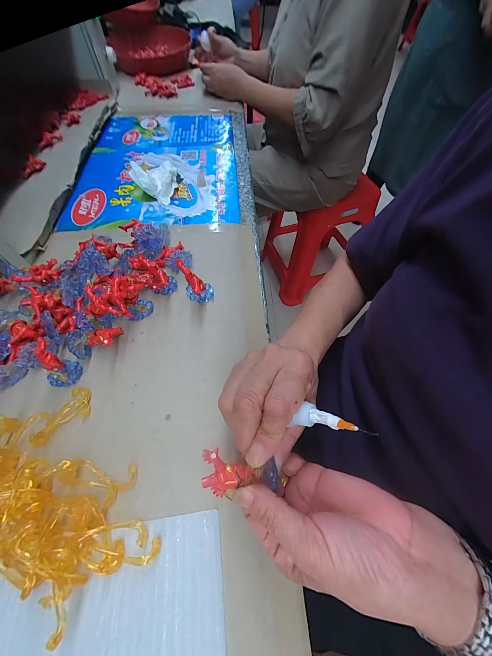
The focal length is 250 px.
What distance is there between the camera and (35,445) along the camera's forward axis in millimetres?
238

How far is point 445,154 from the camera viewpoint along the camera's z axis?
211mm

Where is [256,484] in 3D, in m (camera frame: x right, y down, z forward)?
(0.007, 0.110, 0.173)

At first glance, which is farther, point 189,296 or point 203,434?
point 189,296

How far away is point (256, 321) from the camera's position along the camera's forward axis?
0.325 m

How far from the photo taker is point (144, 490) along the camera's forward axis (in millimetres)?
224

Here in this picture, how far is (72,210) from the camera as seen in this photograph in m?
0.419

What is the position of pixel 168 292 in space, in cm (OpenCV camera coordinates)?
(-10.4, -4.7, 33.5)

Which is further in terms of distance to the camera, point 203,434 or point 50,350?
point 50,350

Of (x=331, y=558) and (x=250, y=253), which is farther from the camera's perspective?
(x=250, y=253)

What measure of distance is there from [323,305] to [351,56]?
1.735 feet

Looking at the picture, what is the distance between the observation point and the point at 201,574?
0.193m

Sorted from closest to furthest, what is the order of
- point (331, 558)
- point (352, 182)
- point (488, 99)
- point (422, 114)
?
1. point (331, 558)
2. point (488, 99)
3. point (352, 182)
4. point (422, 114)

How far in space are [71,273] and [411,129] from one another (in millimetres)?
1334

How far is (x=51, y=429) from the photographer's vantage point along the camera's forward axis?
9.68 inches

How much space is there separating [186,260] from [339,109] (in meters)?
0.537

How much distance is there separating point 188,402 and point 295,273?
96.8cm

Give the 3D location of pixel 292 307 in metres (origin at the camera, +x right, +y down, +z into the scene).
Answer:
(0.225, -0.095, 1.209)

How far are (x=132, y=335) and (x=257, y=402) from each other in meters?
0.203

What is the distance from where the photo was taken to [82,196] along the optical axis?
1.454 ft

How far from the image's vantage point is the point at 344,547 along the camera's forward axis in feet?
0.466

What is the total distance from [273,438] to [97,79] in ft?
2.806

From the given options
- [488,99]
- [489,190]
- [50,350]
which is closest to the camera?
[489,190]
